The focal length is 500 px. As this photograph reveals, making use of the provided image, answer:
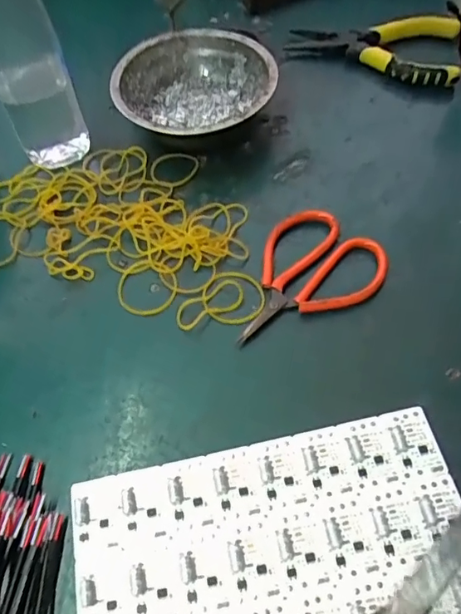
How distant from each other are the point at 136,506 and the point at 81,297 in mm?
150

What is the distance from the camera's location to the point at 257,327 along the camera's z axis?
323 mm

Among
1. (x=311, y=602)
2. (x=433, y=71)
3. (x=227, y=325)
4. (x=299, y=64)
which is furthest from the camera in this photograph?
(x=299, y=64)

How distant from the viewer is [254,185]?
399 mm

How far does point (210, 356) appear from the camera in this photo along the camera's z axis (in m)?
0.315

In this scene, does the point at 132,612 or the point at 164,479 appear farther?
the point at 164,479

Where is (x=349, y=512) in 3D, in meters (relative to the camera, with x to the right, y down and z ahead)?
(0.063, 0.109, 0.258)

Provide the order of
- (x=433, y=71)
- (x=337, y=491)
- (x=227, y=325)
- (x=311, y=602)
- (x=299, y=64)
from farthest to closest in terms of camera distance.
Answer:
(x=299, y=64) > (x=433, y=71) > (x=227, y=325) > (x=337, y=491) > (x=311, y=602)

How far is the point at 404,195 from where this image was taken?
37.9 cm

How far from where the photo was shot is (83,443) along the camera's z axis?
0.288m

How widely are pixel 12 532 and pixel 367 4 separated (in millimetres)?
558

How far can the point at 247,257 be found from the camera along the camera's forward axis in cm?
35.7

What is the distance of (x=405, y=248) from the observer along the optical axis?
0.355m

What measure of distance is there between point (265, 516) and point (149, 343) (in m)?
0.129

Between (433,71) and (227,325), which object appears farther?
(433,71)

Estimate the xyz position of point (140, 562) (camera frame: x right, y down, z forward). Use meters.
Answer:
(-0.046, 0.132, 0.249)

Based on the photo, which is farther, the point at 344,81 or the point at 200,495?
the point at 344,81

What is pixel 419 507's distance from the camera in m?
0.256

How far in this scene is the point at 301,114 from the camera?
0.429m

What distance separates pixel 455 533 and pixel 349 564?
0.075m

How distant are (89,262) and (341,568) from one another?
0.256 meters

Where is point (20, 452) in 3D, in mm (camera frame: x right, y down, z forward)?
(-123, 85, 287)
